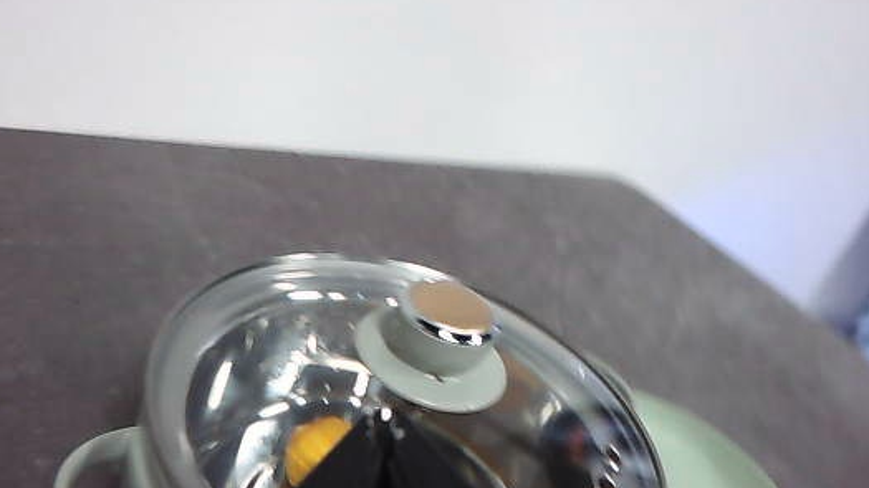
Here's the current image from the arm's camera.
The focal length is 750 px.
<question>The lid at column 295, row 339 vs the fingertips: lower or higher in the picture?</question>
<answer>Higher.</answer>
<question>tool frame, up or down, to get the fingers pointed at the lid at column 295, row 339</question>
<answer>Down.</answer>
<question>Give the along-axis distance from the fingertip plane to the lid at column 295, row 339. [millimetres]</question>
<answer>Approximately 256 millimetres.</answer>
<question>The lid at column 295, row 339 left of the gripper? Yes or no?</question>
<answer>yes</answer>
